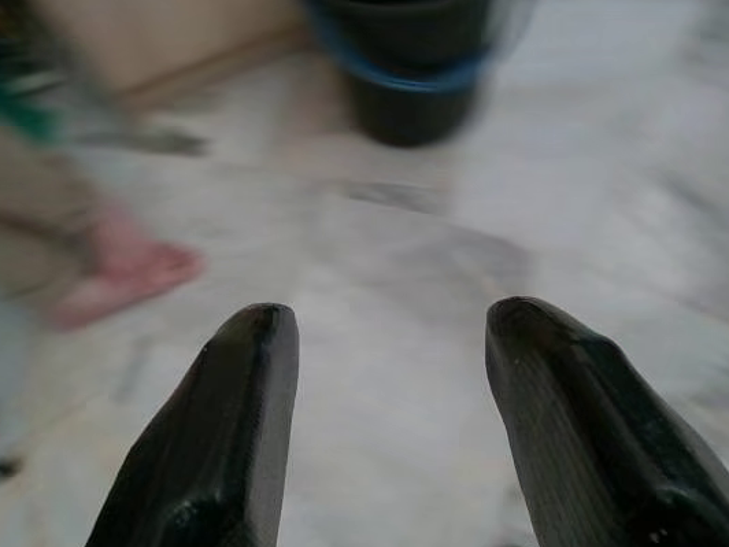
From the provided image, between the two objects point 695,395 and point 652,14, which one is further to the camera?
point 652,14

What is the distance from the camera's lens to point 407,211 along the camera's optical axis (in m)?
0.848

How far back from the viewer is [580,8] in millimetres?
980

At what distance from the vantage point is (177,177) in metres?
0.932

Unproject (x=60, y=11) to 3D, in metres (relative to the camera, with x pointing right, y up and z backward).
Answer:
(-0.436, 0.376, -0.795)

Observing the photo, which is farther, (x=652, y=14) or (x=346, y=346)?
(x=652, y=14)

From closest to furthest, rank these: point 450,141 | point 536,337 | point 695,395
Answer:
point 536,337 < point 695,395 < point 450,141

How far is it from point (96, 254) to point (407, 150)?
0.496 metres

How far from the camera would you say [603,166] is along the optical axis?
2.767ft

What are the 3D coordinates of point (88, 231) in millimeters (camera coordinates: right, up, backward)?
(-376, 58, -753)

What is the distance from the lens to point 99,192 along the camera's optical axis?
76.8cm

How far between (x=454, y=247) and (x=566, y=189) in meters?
0.191

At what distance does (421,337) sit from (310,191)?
29.5cm

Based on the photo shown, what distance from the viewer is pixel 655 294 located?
77.9 centimetres

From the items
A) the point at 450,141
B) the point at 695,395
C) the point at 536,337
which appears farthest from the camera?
the point at 450,141

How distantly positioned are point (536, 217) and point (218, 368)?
0.805 meters

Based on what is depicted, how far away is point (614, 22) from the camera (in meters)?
0.956

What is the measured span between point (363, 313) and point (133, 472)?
0.732 metres

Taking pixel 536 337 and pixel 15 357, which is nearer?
pixel 536 337

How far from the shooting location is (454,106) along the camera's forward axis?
804 millimetres

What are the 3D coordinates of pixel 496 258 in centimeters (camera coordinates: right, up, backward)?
(18.9, 2.2, -80.5)

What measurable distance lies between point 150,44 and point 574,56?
69.0 centimetres

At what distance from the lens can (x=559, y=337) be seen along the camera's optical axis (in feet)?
0.251
